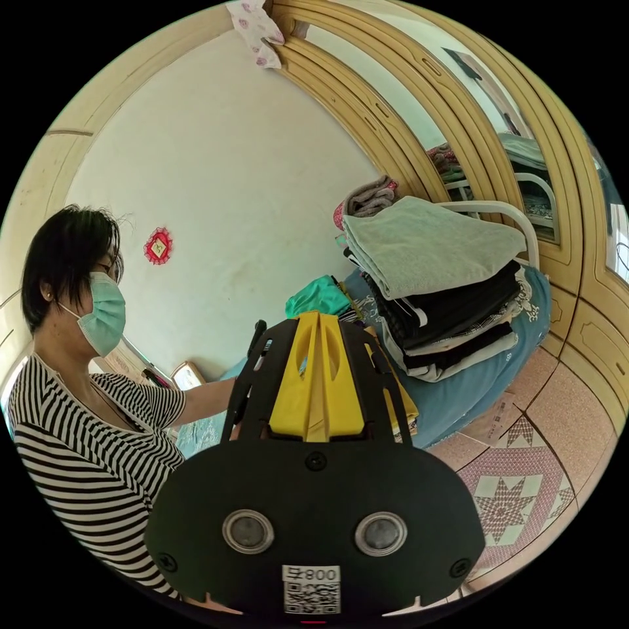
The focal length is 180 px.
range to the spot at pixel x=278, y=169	958 mm
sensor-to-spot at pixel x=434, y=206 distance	449 mm
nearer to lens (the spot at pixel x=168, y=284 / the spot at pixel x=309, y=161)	The spot at pixel x=309, y=161
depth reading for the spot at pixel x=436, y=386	463 mm
